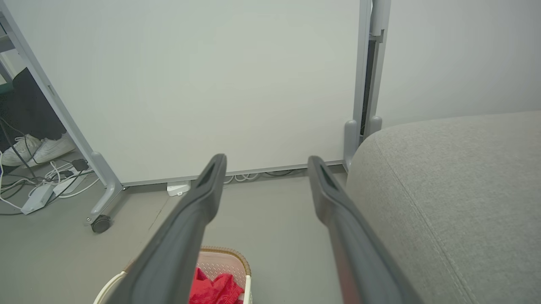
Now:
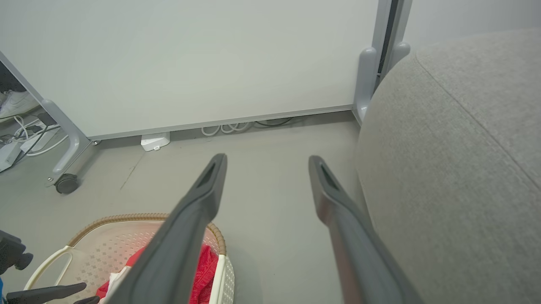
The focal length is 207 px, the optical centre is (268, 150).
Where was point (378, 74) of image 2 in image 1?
[361, 135]
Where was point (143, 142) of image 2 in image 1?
[169, 188]
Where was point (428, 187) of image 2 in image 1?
[379, 220]
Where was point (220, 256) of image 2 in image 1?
[247, 276]
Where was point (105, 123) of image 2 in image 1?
[140, 172]
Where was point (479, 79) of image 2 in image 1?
[404, 157]
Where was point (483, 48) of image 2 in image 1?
[410, 136]
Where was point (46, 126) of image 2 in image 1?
[79, 171]
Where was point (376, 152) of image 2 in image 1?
[355, 199]
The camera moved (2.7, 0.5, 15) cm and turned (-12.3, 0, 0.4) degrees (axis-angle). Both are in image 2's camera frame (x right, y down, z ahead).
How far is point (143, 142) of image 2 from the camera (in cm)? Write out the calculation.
In image 1: (169, 188)
Lens distortion: small
With the camera's turn undone = (169, 188) rotated by (12.3, 0, -0.4) degrees = (171, 144)
Shift in x = 171 − 143 = 28 px
Pixels from centre = 171 − 268 = -97 px
Depth = (focal length × move right − pixels from centre × move ahead) / shift = (207 × 2.7 − (-97) × 15) / 28 = (558.9 − (-1455)) / 28 = 2013.9 / 28 = 71.9 cm
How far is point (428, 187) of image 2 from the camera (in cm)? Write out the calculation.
In image 1: (379, 220)
Lens distortion: small
With the camera's turn undone = (379, 220) rotated by (12.3, 0, -0.4) degrees = (374, 172)
Shift in x = 374 − 428 = -54 px
Pixels from centre = 374 − 268 = 106 px
Depth = (focal length × move right − pixels from centre × move ahead) / shift = (207 × 2.7 − 106 × 15) / (-54) = (558.9 − 1590) / (-54) = -1031.1 / (-54) = 19.1 cm
